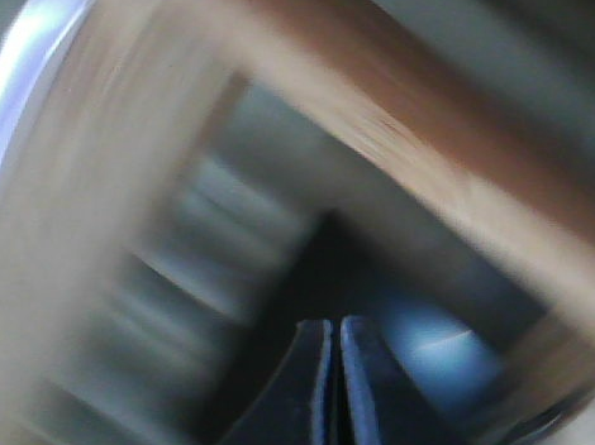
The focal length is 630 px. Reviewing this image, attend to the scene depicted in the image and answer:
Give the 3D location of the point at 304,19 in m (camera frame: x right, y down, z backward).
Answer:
(0.002, -0.071, -0.219)

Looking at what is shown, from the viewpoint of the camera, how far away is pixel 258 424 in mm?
82

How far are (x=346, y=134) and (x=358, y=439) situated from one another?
0.489ft

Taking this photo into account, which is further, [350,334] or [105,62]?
[105,62]

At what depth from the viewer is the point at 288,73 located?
21.1 centimetres

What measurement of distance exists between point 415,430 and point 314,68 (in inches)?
6.08

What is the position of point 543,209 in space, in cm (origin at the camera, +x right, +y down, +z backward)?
(9.0, -0.5, -22.7)

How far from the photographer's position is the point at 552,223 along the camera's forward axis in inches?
8.88

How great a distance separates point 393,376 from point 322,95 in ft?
0.450

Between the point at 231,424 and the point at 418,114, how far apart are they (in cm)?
52.9

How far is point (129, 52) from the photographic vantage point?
0.239 m

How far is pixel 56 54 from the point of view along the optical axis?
0.790ft

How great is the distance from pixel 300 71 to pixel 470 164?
70mm

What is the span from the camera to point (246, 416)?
8.2 cm

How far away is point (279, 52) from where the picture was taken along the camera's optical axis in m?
0.210

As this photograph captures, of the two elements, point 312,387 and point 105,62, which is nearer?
point 312,387

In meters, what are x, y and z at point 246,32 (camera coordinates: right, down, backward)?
(-0.017, -0.063, -0.207)

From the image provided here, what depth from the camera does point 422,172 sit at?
0.225m

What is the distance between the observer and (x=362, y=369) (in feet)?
0.313
